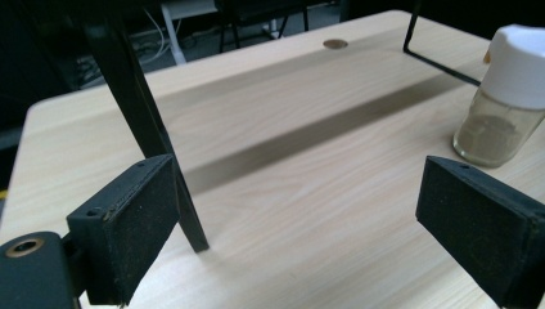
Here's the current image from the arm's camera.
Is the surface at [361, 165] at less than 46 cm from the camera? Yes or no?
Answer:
yes
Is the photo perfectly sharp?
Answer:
No, the photo looks somewhat soft and blurry.
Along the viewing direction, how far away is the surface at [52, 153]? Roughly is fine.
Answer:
roughly 34 cm
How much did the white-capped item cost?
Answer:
Can't tell from the photo.
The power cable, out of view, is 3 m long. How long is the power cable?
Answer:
3 m
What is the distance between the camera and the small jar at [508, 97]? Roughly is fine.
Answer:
roughly 25 cm
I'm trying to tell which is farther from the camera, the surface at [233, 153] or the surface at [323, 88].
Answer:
the surface at [323, 88]
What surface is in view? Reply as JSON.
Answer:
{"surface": "light wood-look tabletop"}
